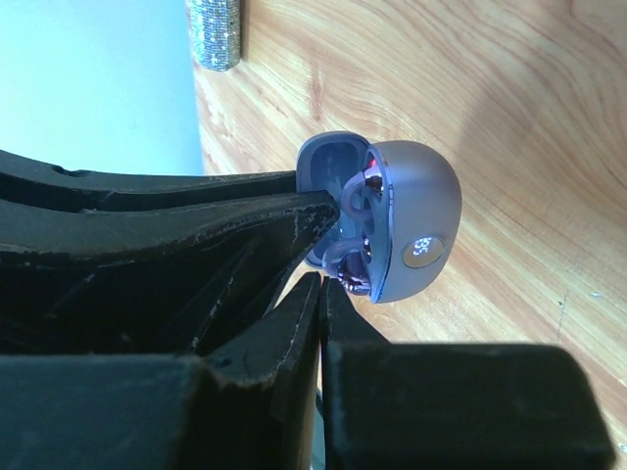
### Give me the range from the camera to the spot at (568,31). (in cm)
12.3

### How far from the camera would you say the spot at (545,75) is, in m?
0.133

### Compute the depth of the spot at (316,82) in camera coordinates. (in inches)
10.6

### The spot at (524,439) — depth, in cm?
2.9

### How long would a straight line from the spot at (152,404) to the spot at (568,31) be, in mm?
148

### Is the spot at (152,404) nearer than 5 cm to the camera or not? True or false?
true

